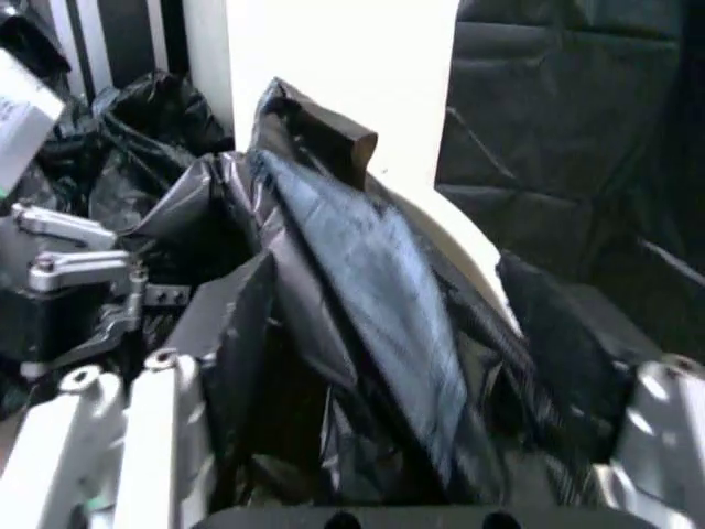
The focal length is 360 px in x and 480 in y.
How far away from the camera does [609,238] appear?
351 mm

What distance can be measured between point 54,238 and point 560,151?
1.330ft

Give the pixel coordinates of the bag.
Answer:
(364, 287)

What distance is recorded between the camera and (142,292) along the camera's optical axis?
0.194m

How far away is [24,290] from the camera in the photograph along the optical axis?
149 millimetres

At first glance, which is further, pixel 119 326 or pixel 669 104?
pixel 669 104

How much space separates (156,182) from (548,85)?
2.204ft

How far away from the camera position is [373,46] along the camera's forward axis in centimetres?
46.8

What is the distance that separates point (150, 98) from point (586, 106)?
81.4cm

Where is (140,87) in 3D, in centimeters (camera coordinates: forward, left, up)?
(77.1, 45.9, 29.4)

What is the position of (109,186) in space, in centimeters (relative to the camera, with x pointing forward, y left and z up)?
(67.0, 45.8, 11.4)

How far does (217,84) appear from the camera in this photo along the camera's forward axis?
35.93 inches

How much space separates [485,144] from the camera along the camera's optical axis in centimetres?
36.6

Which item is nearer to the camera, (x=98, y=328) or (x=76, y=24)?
(x=98, y=328)

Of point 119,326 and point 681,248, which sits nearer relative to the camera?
point 119,326

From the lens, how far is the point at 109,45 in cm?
79.3

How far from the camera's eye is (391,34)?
448mm

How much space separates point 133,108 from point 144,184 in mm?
156
